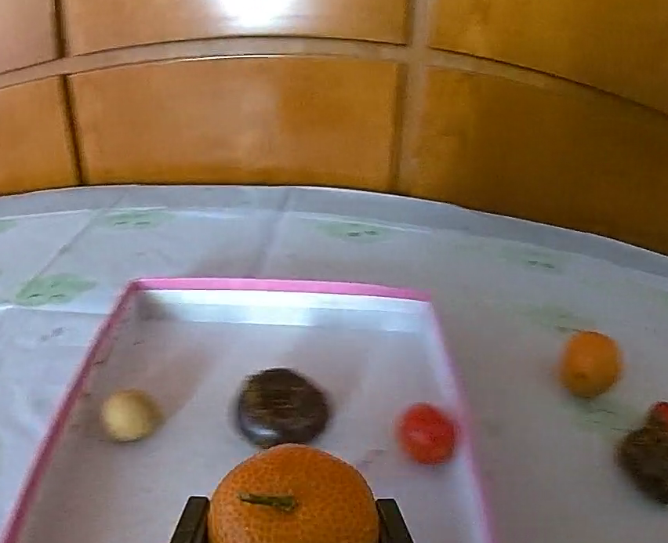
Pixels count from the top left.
From the lens, the wall panels @ [231, 128] is about 0.511 m away.
Of the pink tray @ [459, 402] and the tangerine @ [294, 527], the one sitting further away is the pink tray.
Measured in 3D, the distance from the wall panels @ [231, 128] to the tangerine @ [294, 527] is 0.487 m.
Pixel [192, 533] lies at roughly 0.087 m from the camera.
For pixel [288, 483] versus pixel [401, 199], closer to the camera is pixel [288, 483].
Seen from the camera, pixel [304, 186] lies at a depth of 0.520 m.
